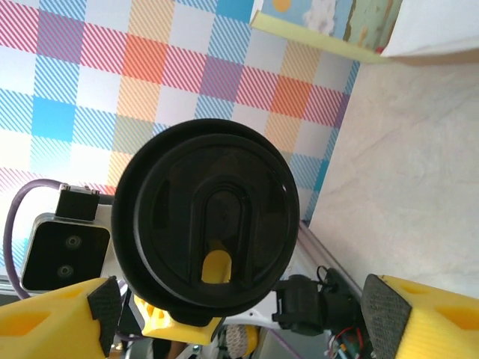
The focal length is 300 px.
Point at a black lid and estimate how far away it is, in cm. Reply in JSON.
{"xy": [208, 185], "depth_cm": 10.8}
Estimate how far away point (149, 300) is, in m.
0.114
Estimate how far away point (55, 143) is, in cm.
65.3
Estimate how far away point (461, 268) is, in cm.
35.1
